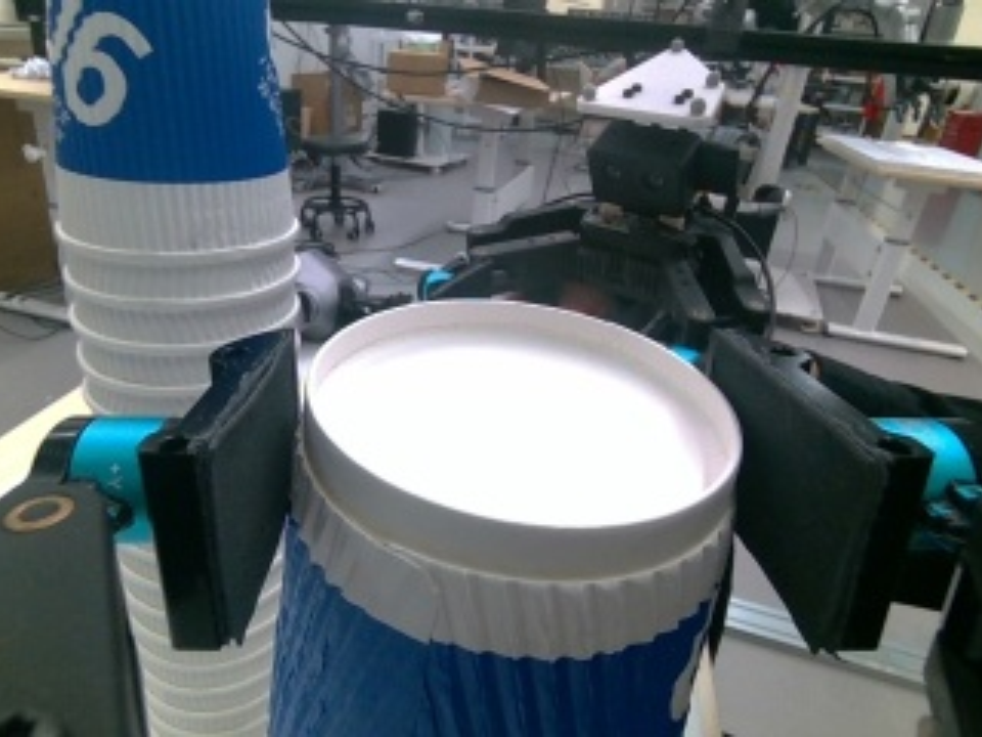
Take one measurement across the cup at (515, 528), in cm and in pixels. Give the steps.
Actual size ≈ 5.5 cm
Edge pixels: (291, 510), (729, 547)
Size in the image = √((729 - 291)² + (547 - 510)²) = 440 px
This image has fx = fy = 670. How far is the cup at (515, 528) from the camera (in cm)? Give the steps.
Depth = focal length · actual size / size in the image = 670 · 5.5 / 440 = 8.4 cm
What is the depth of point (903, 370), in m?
2.30
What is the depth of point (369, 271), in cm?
278.8
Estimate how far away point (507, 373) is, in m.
0.10
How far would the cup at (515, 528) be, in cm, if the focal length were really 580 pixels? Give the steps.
Depth = focal length · actual size / size in the image = 580 · 5.5 / 440 = 7.2 cm
